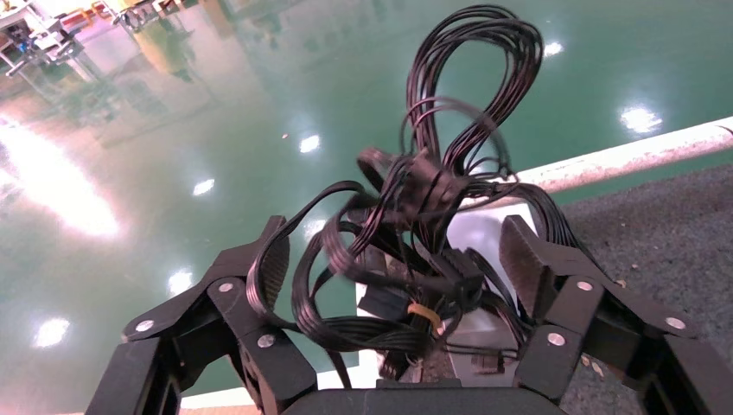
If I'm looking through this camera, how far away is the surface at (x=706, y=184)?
~35.1 cm
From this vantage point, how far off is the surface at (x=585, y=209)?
~37.2 cm
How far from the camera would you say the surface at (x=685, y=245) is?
~32.1 cm
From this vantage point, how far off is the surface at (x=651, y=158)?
~31.9 cm
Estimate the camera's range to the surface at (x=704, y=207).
~33.8 cm
